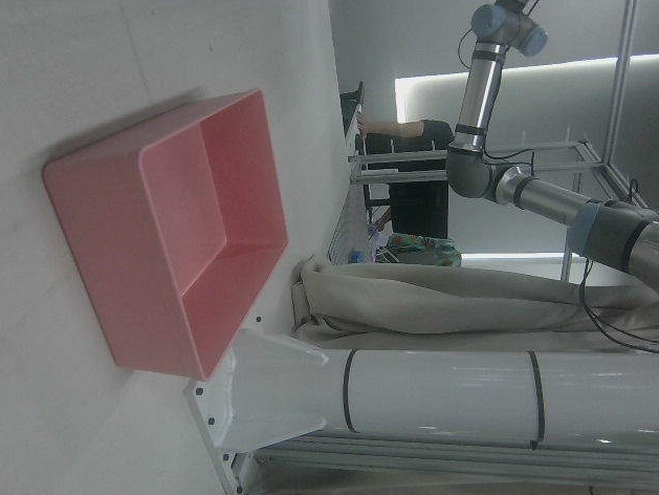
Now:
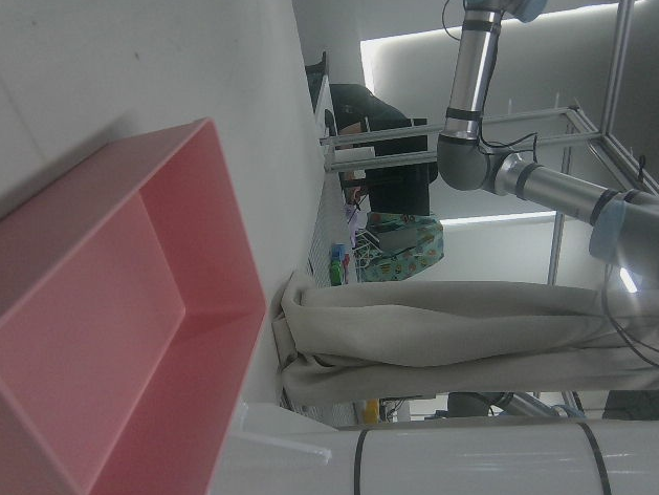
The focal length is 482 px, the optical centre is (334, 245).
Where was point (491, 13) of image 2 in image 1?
[497, 45]
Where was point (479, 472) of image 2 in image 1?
[441, 376]
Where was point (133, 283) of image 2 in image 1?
[194, 205]
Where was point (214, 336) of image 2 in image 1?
[247, 256]
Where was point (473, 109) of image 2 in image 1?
[478, 126]
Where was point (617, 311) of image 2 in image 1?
[592, 302]
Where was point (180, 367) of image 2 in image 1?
[221, 272]
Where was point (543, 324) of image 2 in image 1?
[524, 306]
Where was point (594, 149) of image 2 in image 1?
[597, 177]
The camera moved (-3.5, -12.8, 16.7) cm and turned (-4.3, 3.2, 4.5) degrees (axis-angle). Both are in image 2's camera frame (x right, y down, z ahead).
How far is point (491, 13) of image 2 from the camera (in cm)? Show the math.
Match in image 1: (497, 45)
Lens distortion: small
With the camera's turn undone = (497, 45) rotated by (4.3, -3.2, -4.5) degrees = (455, -7)
Disparity in x = 455 - 491 = -36 px
Pixels from centre = 455 - 334 = 121 px
Depth = (focal length * move right - pixels from centre * move ahead) / disparity = (482 * (-3.5) - 121 * 16.7) / (-36) = (-1687 - 2020.7) / (-36) = -3707.7 / (-36) = 103.0 cm
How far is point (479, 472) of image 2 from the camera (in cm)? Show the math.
Match in image 1: (441, 376)
Lens distortion: small
With the camera's turn undone = (441, 376) rotated by (4.3, -3.2, -4.5) degrees = (420, 329)
Disparity in y = 329 - 472 = -143 px
Pixels from centre = 329 - 245 = 84 px
Depth = (focal length * move down - pixels from centre * move ahead) / disparity = (482 * (-12.8) - 84 * 16.7) / (-143) = (-6169.6 - 1402.8) / (-143) = -7572.4 / (-143) = 53.0 cm
